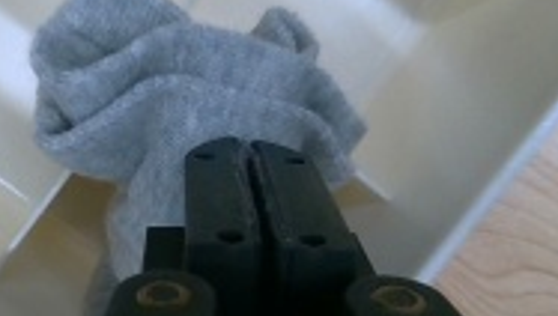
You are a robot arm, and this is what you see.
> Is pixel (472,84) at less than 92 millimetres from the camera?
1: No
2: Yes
1
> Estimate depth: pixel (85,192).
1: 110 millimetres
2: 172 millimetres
2
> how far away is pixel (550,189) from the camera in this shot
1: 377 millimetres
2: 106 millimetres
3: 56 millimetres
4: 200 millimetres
4
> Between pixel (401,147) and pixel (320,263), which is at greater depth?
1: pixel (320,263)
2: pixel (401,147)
2
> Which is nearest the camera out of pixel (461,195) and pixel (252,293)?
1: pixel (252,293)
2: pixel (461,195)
1
